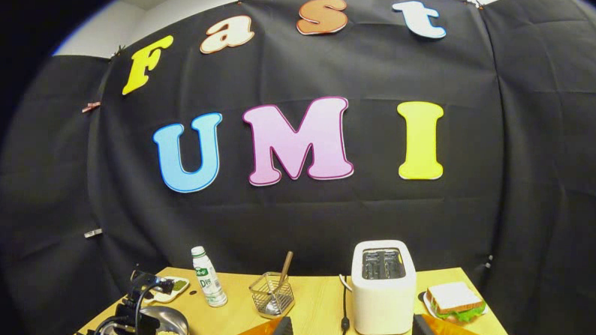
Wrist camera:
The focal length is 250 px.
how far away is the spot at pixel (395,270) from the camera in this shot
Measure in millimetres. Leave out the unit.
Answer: 402
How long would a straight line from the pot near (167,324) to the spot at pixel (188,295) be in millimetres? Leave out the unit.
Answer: 207
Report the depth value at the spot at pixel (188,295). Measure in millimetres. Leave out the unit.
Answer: 632
